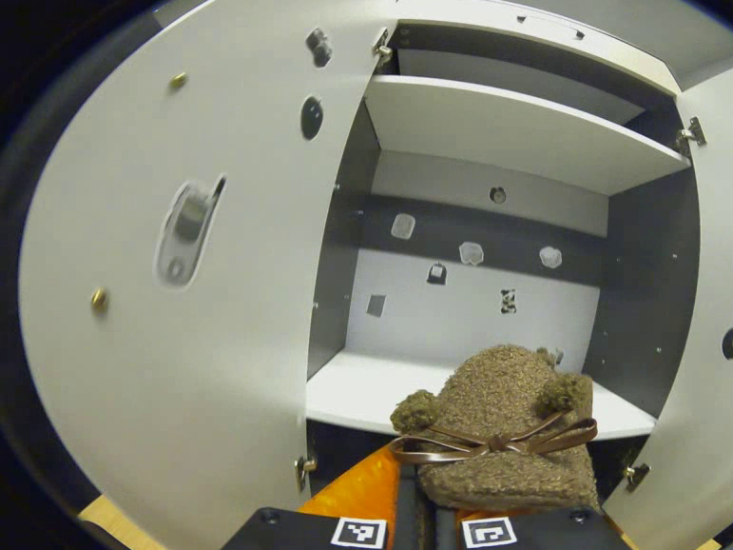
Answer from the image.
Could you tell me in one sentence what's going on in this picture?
A gripper with orange fingers is holding a fuzzy brown item tied with a ribbon bow in front of an open white and dark grey cabinet.
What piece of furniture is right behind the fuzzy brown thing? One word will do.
Cabinet
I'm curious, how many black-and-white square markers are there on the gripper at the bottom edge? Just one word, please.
Two
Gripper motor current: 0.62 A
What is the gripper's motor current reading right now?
0.62 A
What depth would a depth sensor at the camera report for the ribbon bow at <493, 443> (cm)?
8.7
